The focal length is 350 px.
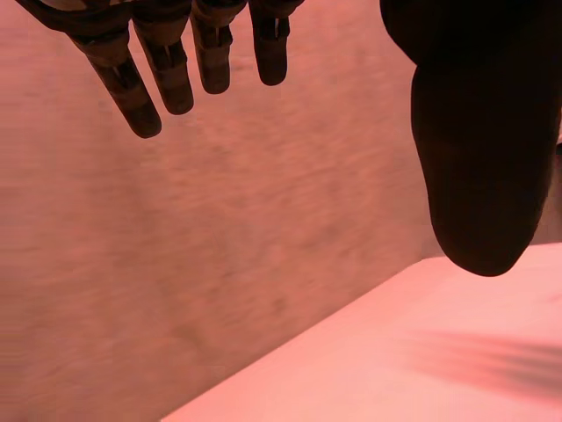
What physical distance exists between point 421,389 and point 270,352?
1.100 feet

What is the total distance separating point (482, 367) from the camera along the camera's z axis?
369 mm

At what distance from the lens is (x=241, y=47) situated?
2.444 ft

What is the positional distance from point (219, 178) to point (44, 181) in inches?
11.10

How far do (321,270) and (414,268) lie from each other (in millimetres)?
263

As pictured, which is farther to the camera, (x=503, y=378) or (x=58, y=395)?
(x=58, y=395)

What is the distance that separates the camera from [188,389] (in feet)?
1.870

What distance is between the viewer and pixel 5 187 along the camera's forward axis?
1.627 feet

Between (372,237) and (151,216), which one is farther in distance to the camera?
(372,237)

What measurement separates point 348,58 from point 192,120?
488 mm

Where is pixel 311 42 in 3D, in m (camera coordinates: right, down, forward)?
(0.073, -0.426, 0.853)

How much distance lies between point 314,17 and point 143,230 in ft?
2.250

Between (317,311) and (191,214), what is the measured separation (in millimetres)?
329

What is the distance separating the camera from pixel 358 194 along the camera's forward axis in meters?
0.840

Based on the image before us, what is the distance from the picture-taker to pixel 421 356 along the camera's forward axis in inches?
17.17

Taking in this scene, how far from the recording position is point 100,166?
56.4 centimetres

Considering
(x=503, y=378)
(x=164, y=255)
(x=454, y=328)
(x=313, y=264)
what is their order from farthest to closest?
(x=313, y=264) → (x=164, y=255) → (x=454, y=328) → (x=503, y=378)

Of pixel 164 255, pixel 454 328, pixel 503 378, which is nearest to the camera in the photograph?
pixel 503 378

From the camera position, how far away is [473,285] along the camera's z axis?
601 millimetres

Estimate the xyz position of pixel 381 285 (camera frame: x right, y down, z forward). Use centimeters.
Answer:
(23.5, 16.8, 81.2)

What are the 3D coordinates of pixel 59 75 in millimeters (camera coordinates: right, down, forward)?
(-363, -227, 557)

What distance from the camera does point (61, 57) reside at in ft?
1.848
